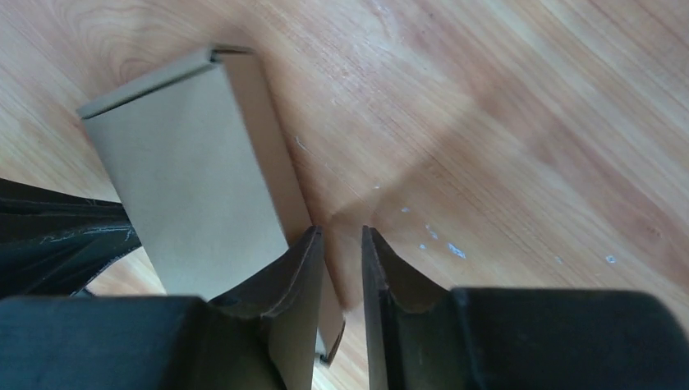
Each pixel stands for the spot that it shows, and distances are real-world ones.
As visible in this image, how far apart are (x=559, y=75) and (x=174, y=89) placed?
133mm

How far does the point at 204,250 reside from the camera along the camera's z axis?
6.02 inches

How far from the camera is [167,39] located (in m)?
0.153

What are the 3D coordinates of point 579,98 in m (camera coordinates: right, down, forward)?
(0.076, -0.031, 0.113)

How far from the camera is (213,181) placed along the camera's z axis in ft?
0.451

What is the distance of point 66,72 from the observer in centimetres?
17.8

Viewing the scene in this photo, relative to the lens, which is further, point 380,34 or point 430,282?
point 380,34

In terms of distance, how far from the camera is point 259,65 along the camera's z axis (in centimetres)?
14.1

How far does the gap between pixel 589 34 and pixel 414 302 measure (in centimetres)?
9.9

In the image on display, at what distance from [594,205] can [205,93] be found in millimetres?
143

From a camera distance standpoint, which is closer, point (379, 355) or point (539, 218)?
point (379, 355)

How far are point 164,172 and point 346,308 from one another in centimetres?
10.5

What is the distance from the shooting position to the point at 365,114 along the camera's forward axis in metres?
0.137

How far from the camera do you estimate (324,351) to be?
0.155m

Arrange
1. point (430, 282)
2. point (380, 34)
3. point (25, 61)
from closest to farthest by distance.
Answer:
point (430, 282)
point (380, 34)
point (25, 61)

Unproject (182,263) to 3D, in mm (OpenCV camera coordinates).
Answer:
(-74, 32, 160)

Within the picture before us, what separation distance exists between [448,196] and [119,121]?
0.448ft

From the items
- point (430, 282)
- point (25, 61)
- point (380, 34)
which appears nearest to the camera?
point (430, 282)

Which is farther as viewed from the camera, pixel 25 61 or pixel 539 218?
pixel 25 61

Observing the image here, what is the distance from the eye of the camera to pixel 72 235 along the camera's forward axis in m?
0.143

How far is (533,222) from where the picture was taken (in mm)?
132

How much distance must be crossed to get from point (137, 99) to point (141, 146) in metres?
0.019

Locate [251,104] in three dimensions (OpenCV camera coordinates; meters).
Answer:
(-0.035, -0.034, 0.132)
